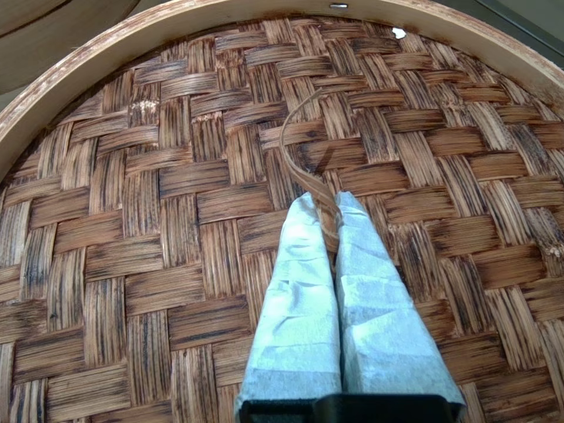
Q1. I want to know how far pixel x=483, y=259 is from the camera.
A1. 130 millimeters

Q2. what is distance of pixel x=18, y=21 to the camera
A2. 198 millimeters

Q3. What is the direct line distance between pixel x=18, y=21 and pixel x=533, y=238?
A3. 258 millimeters

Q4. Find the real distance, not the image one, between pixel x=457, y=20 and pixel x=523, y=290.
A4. 124 millimeters

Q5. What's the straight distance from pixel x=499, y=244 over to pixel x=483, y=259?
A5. 9 millimeters

